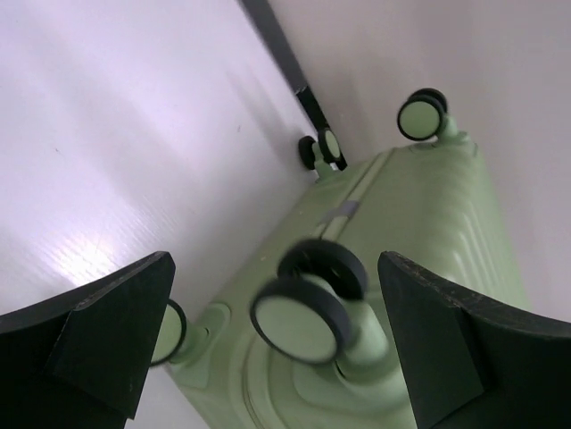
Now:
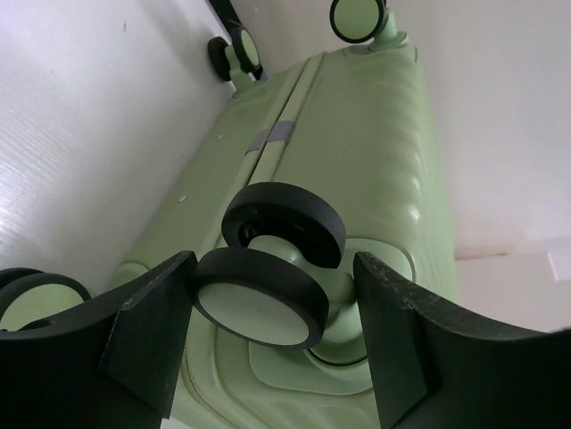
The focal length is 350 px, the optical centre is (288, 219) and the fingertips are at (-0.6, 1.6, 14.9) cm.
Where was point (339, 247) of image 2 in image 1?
[361, 287]
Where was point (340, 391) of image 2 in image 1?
[363, 406]
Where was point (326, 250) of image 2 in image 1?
[351, 289]
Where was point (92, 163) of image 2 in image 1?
[201, 222]
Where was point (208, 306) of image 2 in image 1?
[261, 322]
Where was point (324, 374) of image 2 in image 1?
[351, 390]
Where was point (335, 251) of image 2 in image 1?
[357, 290]
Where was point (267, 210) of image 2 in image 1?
[313, 255]
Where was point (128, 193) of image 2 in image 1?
[224, 249]
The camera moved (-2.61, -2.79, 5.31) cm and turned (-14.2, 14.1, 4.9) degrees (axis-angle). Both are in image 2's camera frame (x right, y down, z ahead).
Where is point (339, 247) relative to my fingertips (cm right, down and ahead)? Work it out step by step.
Same point in image 1: (361, 287)
Lens distortion: small
With the camera's turn undone = (361, 287) rotated by (14.2, -14.1, -4.9) degrees = (275, 196)
Parallax in x = 275 - 339 = -64 px
Pixels from centre = 275 - 288 = -13 px
Depth = (focal length × move right - pixels from centre × move ahead) / parallax = (350 × (-2.61) - (-13) × 5.31) / (-64) = (-913.5 - (-69.03)) / (-64) = -844.47 / (-64) = 13.2 cm
Right of the camera = (x - centre x) × depth / focal length = (339 - 288) × 13.2 / 350 = 1.9 cm
Down from the camera = (y - centre y) × depth / focal length = (247 - 219) × 13.2 / 350 = 1.1 cm
From the fingertips = (right, down, depth) - fingertips = (1.9, 1.1, 13.2) - (-0.6, 1.6, 14.9) = (2.5, -0.5, -1.7) cm
Between the fingers? maybe
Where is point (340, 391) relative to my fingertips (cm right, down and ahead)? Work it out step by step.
Same point in image 1: (363, 406)
Lens distortion: small
With the camera's turn undone = (363, 406) rotated by (14.2, -14.1, -4.9) degrees = (283, 300)
Parallax in y = 300 - 391 = -91 px
Pixels from centre = 300 - 219 = 81 px
Depth = (focal length × move down - pixels from centre × move ahead) / parallax = (350 × (-2.79) - 81 × 5.31) / (-91) = (-976.5 - 430.11) / (-91) = -1406.61 / (-91) = 15.5 cm
Right of the camera = (x - centre x) × depth / focal length = (340 - 288) × 15.5 / 350 = 2.3 cm
Down from the camera = (y - centre y) × depth / focal length = (391 - 219) × 15.5 / 350 = 7.6 cm
From the fingertips = (right, down, depth) - fingertips = (2.3, 7.6, 15.5) - (-0.6, 1.6, 14.9) = (2.9, 6.0, 0.6) cm
Between the fingers? no
